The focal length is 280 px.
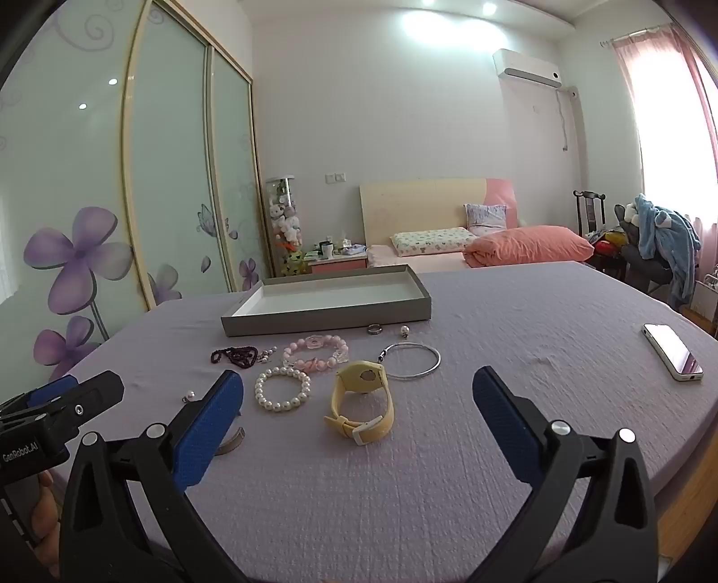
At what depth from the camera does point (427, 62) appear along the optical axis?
1947mm

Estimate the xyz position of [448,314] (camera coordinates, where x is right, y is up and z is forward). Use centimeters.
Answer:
(14.0, -3.6, 41.4)

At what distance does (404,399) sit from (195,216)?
1.501 meters

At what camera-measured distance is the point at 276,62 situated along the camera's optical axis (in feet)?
6.268

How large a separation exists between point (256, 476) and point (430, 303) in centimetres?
31.5

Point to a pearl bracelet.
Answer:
(282, 388)

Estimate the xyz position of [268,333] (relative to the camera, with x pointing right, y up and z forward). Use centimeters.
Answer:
(-13.8, -6.6, 41.0)

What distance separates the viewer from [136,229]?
77.8 cm

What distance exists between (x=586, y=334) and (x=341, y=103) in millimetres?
2568

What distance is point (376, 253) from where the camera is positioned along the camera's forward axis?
2.159 meters

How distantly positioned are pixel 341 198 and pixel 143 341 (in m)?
2.182

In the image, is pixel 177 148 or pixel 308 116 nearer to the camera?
pixel 177 148

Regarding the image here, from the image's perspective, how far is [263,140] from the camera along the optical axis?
7.135 feet

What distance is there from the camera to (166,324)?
49.3 cm

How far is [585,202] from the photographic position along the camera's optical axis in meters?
1.943

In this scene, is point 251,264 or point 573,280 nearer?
point 573,280

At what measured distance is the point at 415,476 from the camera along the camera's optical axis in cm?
16.5

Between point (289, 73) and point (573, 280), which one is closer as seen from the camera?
point (573, 280)

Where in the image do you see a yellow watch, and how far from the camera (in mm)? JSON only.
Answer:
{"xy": [361, 401], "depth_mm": 254}
